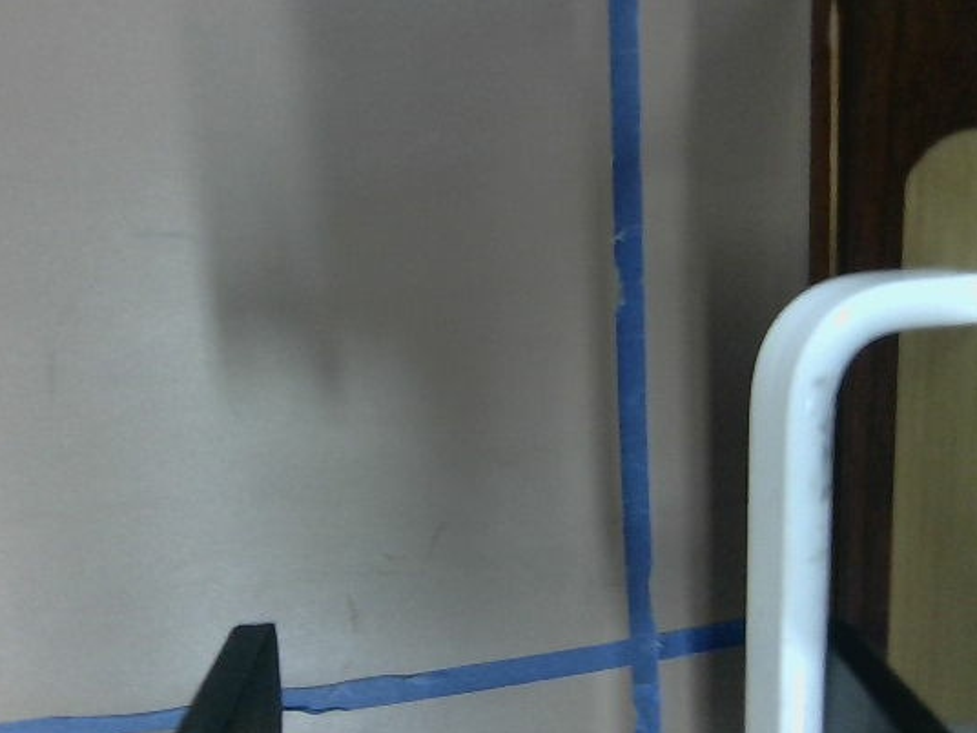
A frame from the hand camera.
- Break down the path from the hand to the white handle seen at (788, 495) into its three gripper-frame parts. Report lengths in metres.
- The fingertips will meet the white handle seen at (788, 495) after a gripper-frame move of 0.045 metres right, 0.030 metres up and 0.005 metres back.
